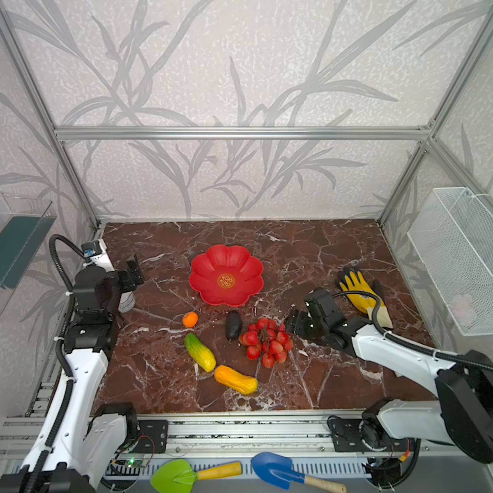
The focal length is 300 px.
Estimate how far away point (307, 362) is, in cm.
87.9
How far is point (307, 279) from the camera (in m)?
1.064
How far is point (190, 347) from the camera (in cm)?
86.6
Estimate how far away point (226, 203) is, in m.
1.221
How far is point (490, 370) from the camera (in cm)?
43.3
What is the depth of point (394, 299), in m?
1.018
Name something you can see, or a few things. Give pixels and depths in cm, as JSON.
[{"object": "dark fake avocado", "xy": [233, 319], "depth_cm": 92.6}, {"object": "yellow orange fake squash", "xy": [246, 383], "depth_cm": 80.0}, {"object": "white wire mesh basket", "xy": [487, 278], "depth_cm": 64.2}]
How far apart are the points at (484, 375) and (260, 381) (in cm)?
52.1
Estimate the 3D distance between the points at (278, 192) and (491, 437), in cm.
91.6
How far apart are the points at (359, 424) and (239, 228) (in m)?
0.750
